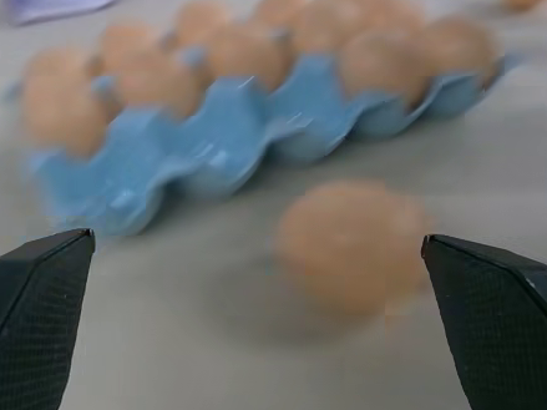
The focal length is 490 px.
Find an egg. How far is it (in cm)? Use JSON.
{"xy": [376, 62], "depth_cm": 22.8}
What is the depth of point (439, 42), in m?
0.238
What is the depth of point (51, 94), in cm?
21.5
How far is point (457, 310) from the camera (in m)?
0.090
